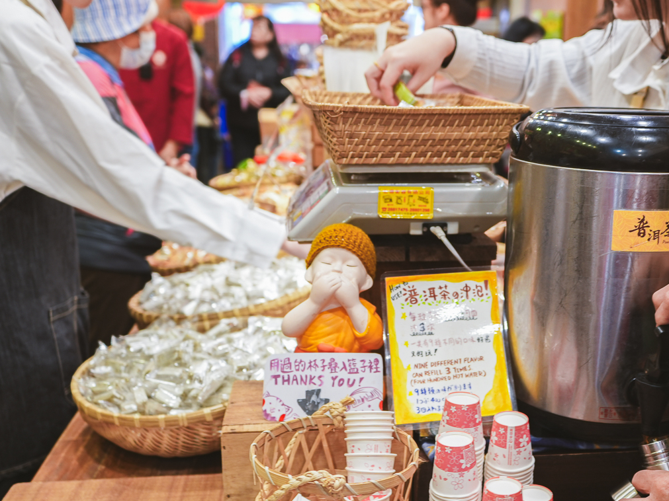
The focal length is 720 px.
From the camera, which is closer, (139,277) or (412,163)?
(412,163)

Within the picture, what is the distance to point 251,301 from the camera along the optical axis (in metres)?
2.03

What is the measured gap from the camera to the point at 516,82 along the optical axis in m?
1.77

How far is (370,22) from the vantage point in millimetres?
2124

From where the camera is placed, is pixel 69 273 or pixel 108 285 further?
pixel 108 285

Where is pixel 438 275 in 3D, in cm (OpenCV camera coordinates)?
(16, 4, 110)

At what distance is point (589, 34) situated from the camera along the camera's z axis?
1814 millimetres

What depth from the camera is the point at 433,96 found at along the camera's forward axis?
1.78 metres

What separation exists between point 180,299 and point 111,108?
2.24ft

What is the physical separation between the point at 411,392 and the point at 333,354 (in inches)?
5.0

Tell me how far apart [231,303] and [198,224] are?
1.34 feet

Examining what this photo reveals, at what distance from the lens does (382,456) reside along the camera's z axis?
90 cm

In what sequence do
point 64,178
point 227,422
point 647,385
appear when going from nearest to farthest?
point 647,385 < point 227,422 < point 64,178

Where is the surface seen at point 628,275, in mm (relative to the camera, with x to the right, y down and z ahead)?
(379, 33, 912)

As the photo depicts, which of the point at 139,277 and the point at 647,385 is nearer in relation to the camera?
the point at 647,385

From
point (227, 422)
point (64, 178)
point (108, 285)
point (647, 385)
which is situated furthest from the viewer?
point (108, 285)

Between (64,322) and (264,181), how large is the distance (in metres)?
1.56

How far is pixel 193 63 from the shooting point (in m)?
5.03

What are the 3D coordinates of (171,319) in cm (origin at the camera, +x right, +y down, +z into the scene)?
(-43, 18, 193)

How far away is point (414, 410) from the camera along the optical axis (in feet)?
3.35

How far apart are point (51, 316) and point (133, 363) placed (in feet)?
1.01

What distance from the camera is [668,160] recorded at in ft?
2.87

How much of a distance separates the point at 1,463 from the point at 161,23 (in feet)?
12.5
